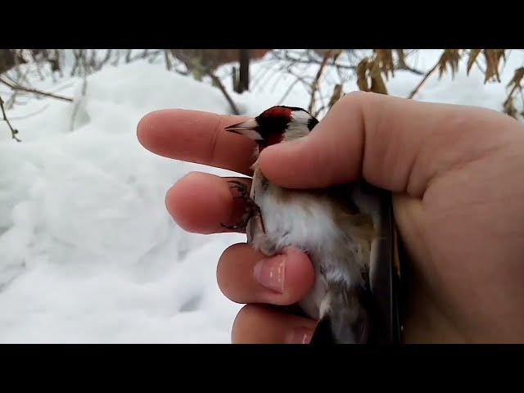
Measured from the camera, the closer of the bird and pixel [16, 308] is the bird.
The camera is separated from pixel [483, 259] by 20.8cm.
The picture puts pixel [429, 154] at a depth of 22.0cm.
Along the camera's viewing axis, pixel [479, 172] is 21.4cm out.
